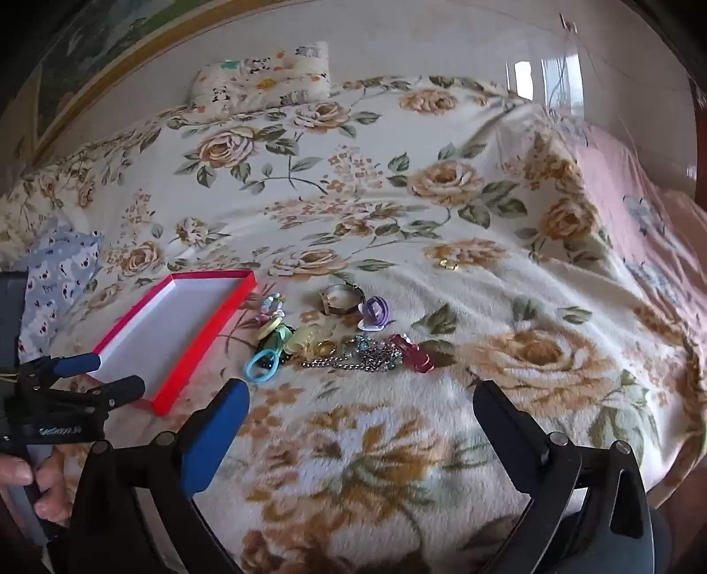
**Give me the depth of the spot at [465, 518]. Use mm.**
That's 128 mm.

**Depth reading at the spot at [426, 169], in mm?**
638 mm, roughly.

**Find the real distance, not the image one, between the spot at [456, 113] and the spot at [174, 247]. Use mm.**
870 mm

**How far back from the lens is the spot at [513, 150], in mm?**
Roughly 552 mm from the viewpoint.

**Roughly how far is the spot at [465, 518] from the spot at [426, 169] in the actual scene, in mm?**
It comes to 715 mm.

